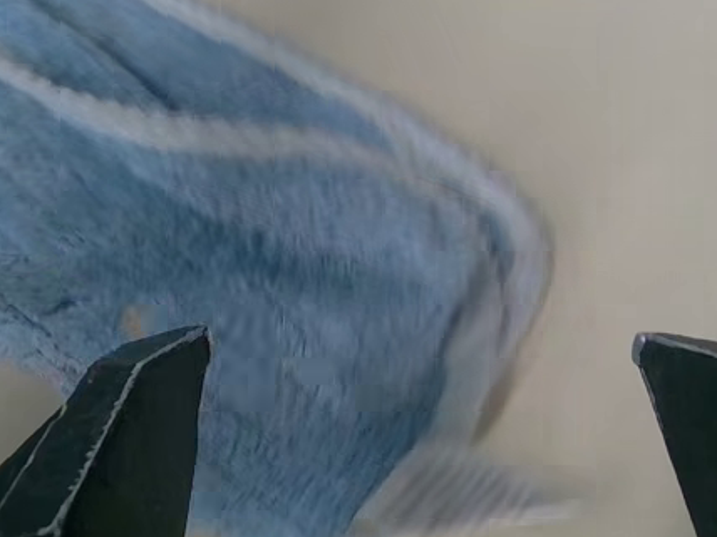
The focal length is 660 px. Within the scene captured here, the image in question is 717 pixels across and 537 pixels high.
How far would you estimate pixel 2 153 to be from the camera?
0.562 feet

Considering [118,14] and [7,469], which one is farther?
[118,14]

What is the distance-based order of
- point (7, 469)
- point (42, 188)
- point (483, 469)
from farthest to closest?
point (42, 188)
point (483, 469)
point (7, 469)

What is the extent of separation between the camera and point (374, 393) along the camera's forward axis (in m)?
0.139

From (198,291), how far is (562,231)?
8.5 cm

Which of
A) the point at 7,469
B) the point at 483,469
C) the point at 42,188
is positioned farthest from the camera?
the point at 42,188

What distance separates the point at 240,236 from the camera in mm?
155

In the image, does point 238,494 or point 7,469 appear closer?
point 7,469

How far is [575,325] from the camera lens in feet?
0.466

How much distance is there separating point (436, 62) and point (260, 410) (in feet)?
0.323

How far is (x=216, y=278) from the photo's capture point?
153mm

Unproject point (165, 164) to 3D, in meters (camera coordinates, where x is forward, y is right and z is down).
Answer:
(0.163, -0.047, -0.025)

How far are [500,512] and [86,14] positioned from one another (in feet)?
0.560

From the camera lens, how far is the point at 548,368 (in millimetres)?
138

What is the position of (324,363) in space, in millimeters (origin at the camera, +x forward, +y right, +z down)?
(142, -7, 20)

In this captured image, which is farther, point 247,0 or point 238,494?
point 247,0

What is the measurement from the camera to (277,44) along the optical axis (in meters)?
0.179

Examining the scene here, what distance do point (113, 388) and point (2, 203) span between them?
0.384 ft

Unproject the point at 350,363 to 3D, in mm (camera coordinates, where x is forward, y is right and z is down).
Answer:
(142, -2, 20)

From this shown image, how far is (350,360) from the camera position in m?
0.142

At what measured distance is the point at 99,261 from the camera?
159mm
